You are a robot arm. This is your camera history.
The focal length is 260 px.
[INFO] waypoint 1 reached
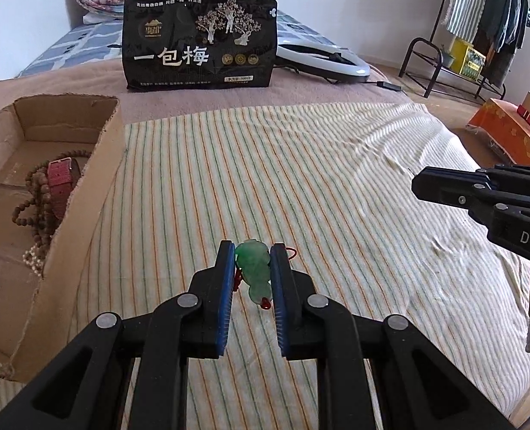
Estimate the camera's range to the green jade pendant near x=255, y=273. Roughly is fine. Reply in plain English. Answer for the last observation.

0.12 metres, roughly.

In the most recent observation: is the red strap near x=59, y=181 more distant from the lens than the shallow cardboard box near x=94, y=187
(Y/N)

N

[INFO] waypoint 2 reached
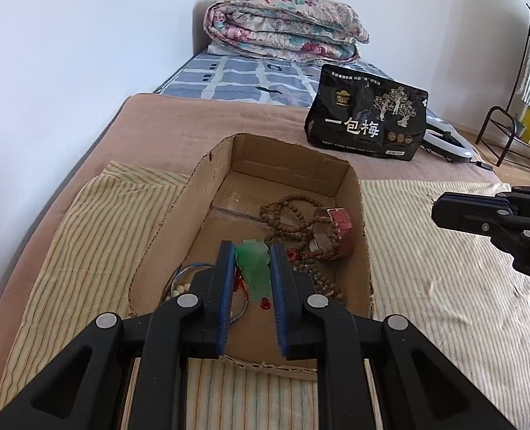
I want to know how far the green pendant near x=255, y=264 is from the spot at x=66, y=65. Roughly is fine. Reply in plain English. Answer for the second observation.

Roughly 0.39 metres.

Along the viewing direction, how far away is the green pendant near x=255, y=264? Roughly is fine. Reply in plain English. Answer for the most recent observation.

Somewhere near 0.12 metres.

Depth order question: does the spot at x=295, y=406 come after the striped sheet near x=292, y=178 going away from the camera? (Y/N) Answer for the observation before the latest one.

N

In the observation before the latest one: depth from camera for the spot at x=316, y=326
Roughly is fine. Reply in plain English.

The spot at x=316, y=326 sits about 0.08 metres away.

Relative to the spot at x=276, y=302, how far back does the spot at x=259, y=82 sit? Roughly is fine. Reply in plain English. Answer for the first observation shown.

Roughly 0.29 metres.

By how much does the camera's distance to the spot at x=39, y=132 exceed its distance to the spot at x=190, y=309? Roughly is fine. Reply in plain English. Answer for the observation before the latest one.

About 0.14 metres further away.

